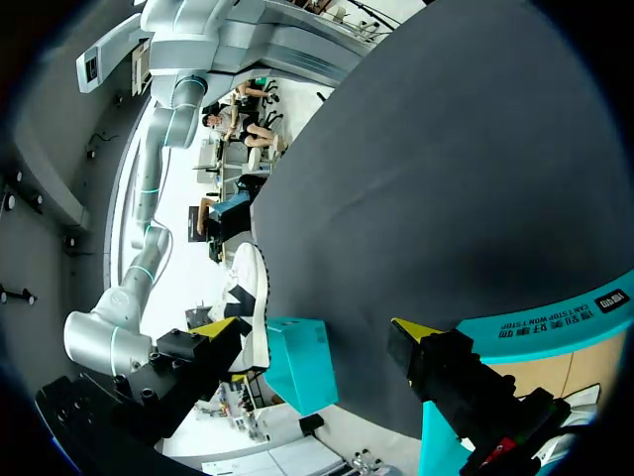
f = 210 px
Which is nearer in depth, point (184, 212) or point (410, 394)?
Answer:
point (410, 394)
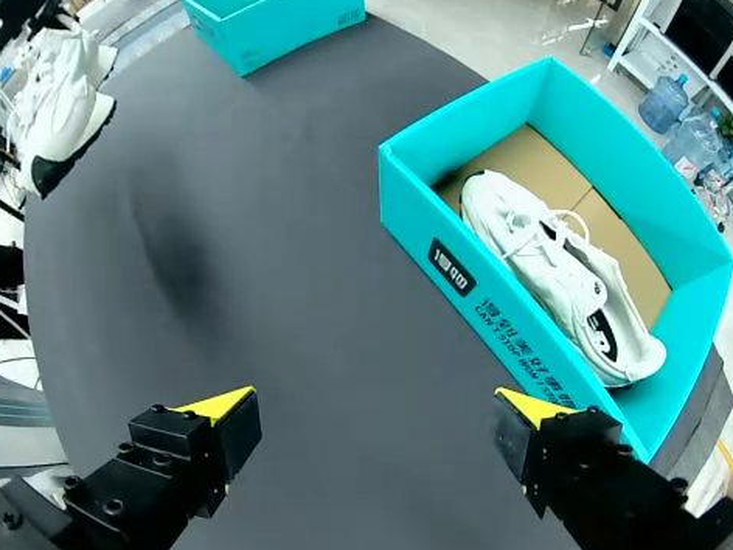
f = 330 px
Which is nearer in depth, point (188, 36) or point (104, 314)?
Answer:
point (104, 314)
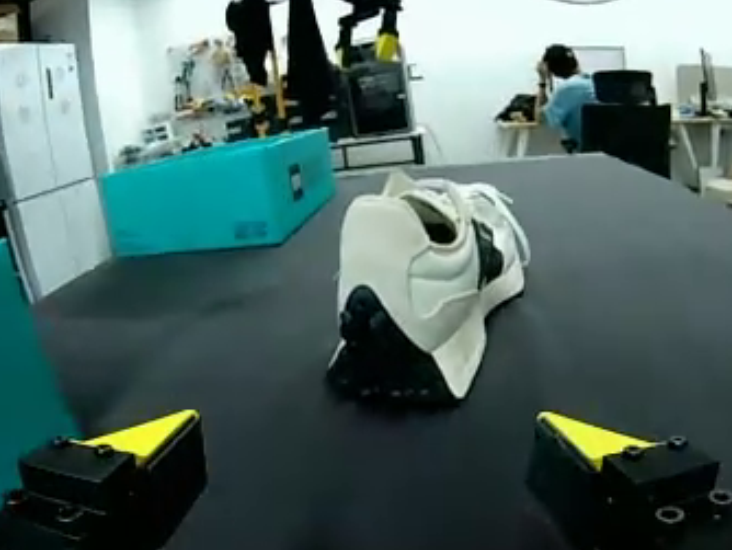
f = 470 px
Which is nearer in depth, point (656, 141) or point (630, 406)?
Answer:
point (630, 406)
